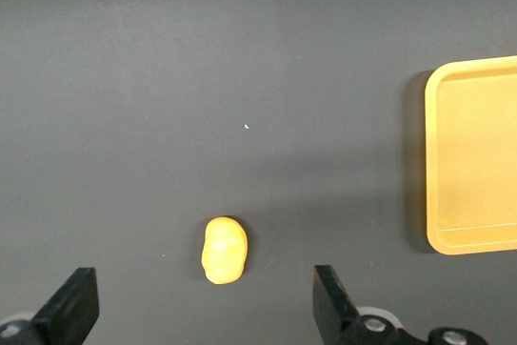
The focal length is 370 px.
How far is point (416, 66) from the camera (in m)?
0.494
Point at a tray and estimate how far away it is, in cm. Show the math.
Position in the image: (477, 99)
Opposite edges: (478, 60), (478, 252)
Size in the image = 252 - 60 = 192 px
Physical size ≈ 26.2 cm
Depth = focal length × physical size / size in the image = 370 × 26.2 / 192 = 50.5 cm
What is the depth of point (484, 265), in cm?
54.0
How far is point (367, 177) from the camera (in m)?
0.521
